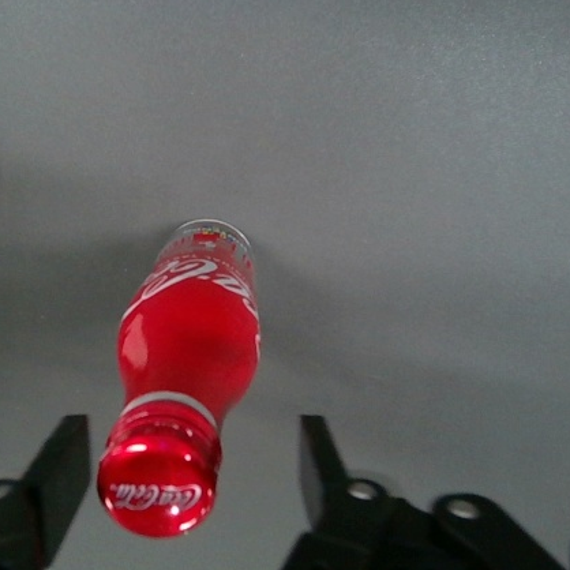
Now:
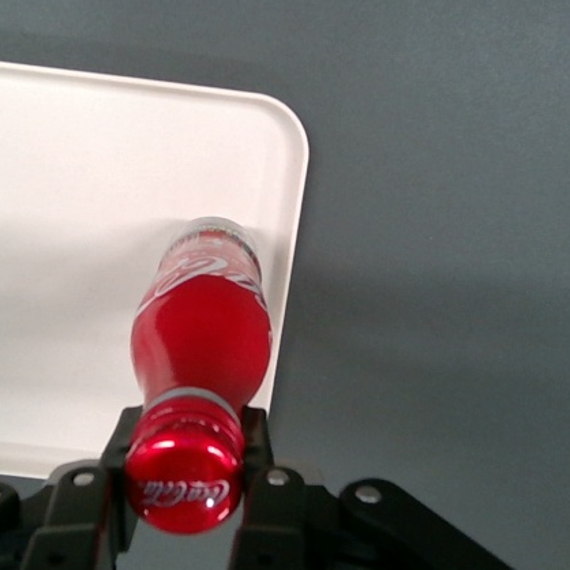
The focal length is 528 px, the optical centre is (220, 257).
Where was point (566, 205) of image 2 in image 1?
[287, 246]
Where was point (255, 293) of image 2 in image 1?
moved
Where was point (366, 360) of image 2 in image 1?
[66, 395]
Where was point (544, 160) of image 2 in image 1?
[260, 193]
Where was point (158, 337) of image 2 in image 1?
moved
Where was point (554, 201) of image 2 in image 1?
[273, 240]
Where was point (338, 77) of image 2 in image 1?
[17, 77]
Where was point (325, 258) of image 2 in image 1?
[13, 279]
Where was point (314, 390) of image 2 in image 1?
[11, 421]
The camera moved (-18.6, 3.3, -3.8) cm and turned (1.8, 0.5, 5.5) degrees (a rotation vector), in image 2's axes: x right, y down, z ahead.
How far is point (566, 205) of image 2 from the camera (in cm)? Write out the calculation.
Same point in image 1: (287, 246)
Lens distortion: small
Corrected for the turn = (287, 246) rotated by (-1.8, -0.5, -5.5) degrees = (282, 256)
Shift in x = 282 − 566 = -284 px
Pixels from centre = 282 − 220 = 62 px
Depth = (focal length × move right − pixels from centre × move ahead) ÷ shift = (528 × (-18.6) − 62 × (-3.8)) ÷ (-284) = (-9820.8 − (-235.6)) ÷ (-284) = -9585.2 ÷ (-284) = 33.8 cm
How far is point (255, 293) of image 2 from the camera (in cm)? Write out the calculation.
Same point in image 1: it moved, so can't triangulate
Depth ≈ 19.2 cm
